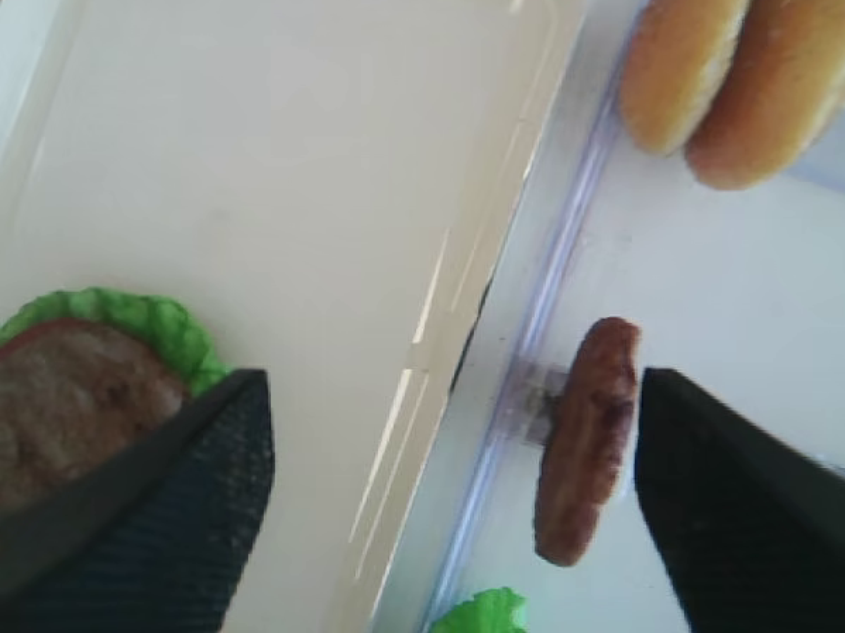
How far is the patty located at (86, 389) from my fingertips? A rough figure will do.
224 millimetres
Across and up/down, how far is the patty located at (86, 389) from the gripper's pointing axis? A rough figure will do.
150 millimetres left, 82 millimetres down
